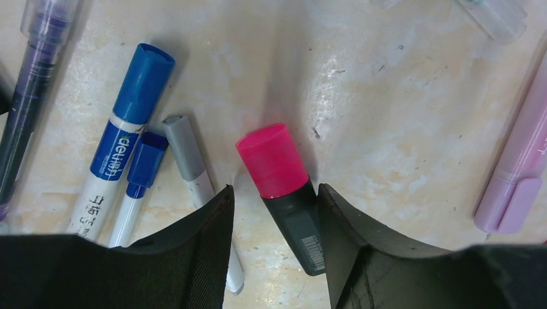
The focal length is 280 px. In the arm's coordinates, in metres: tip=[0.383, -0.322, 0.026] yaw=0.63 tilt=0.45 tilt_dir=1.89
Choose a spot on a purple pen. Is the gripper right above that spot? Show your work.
Purple pen: pixel (515, 183)
Spot straight below the gripper: (278, 190)
Offset right in the image ≈ 0.135 m
Offset up in the image ≈ -0.002 m
Image right, in the arm's axes = (cos(yaw), sin(yaw)) = (cos(0.63), sin(0.63)) = (0.808, 0.589)
Image up, in the arm's axes = (-sin(yaw), cos(yaw)) = (-0.589, 0.808)
Move = offset right · image right + offset up · image up = 0.135 · (0.808, 0.589) + (-0.002) · (-0.589, 0.808) = (0.110, 0.078) m
Target = tip + move = (0.383, -0.322) + (0.110, 0.078) = (0.493, -0.244) m
Length of the move = √(0.110² + 0.078²) = 0.135 m
Lined up (within 0.02 m)? 0.135 ≥ 0.02, so no
